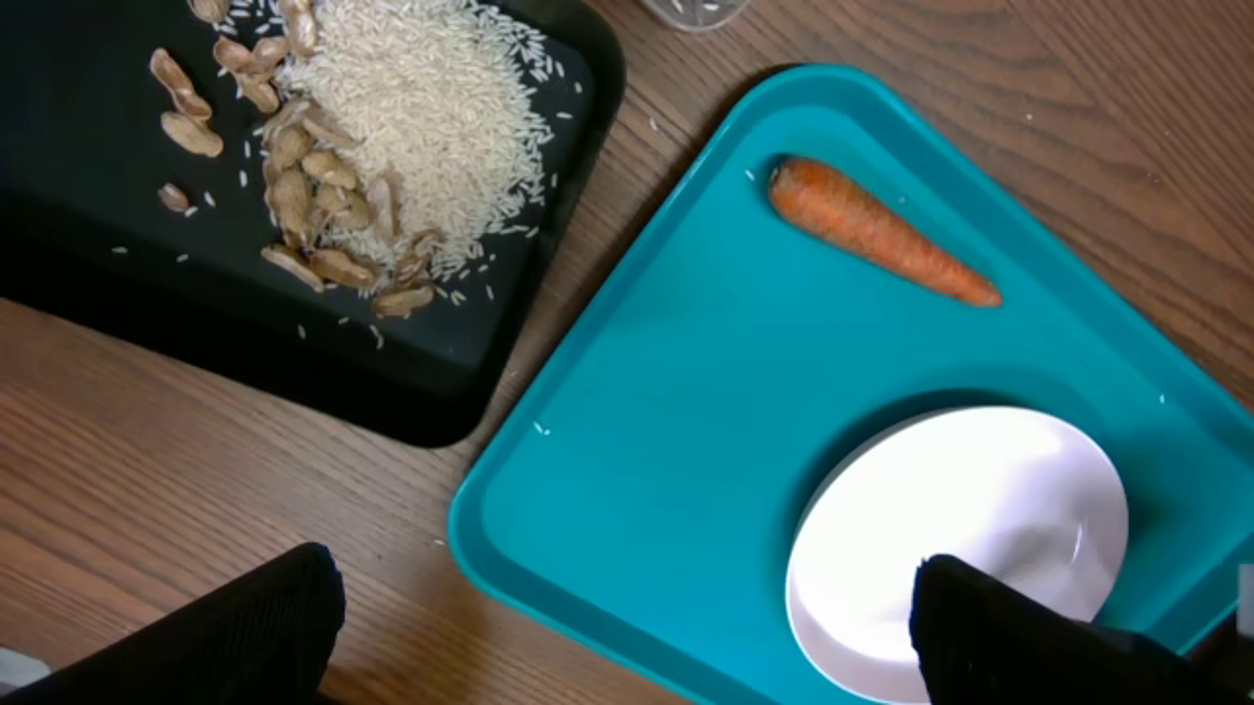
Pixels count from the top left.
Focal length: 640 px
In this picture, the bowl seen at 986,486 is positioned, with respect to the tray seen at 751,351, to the right.
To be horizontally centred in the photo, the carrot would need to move left.
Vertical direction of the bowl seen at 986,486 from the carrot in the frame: down
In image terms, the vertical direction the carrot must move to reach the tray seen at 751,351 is down.
